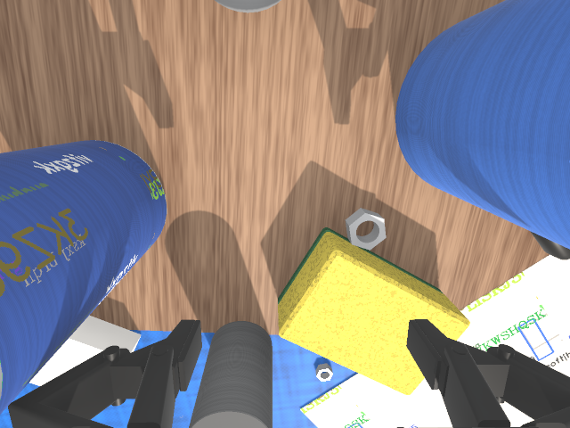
What depth does the camera see the nut at (372, 235) at? (Unit: millimeters) Roughly is fine.
Looks like 184 mm.
What depth does the camera see the point at (523, 254) at? (Unit: millimeters) Roughly is fine.
Looks like 197 mm.
What depth does the camera see the sponge at (362, 310) at? (Unit: millimeters) Roughly is fine.
Looks like 163 mm.
What depth does the camera see the can at (66, 243) at? (Unit: millimeters) Roughly is fine.
Looks like 92 mm.
What depth does the camera see the cylinder at (236, 380) at? (Unit: millimeters) Roughly is fine.
Looks like 158 mm.
